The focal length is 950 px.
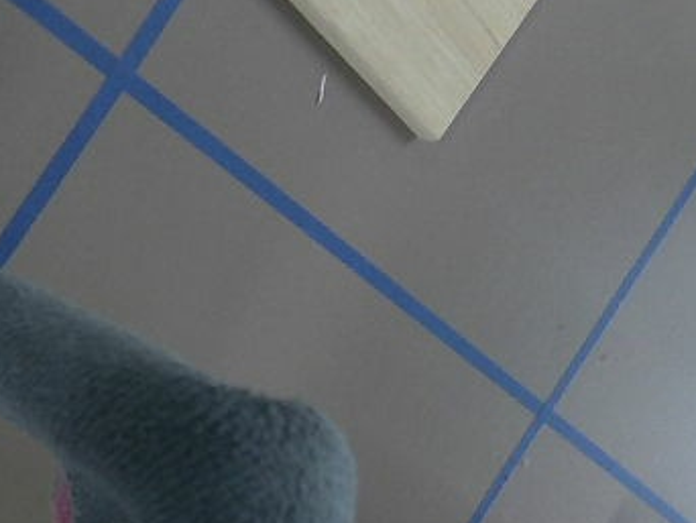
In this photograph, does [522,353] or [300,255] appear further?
[522,353]

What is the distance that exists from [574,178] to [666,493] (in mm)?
313

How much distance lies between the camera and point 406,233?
552 mm

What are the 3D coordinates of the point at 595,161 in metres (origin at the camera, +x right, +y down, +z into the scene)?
(0.156, -0.063, 0.632)

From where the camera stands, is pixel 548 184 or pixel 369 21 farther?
pixel 548 184

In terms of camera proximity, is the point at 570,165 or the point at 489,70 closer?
the point at 489,70

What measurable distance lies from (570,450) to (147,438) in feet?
1.991

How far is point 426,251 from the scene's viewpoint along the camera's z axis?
1.855ft

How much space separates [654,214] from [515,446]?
7.31 inches

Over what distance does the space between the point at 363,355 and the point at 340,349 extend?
0.018 meters

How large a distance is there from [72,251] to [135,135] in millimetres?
62

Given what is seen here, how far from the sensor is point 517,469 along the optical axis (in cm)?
67.2

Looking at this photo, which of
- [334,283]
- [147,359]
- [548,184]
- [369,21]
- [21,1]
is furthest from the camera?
[548,184]

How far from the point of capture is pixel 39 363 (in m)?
0.152

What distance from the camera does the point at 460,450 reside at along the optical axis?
0.632m

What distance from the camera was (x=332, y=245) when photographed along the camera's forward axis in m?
0.523

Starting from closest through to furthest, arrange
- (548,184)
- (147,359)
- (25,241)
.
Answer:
(147,359)
(25,241)
(548,184)

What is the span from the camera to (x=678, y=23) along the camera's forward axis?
643 mm

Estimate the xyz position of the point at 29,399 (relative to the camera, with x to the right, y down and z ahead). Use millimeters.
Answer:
(-52, 23, 151)

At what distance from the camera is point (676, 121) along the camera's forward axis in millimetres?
669

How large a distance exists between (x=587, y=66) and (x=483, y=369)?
19.8 centimetres

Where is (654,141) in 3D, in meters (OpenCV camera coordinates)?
(0.201, -0.079, 0.662)

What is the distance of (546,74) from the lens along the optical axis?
0.584 metres
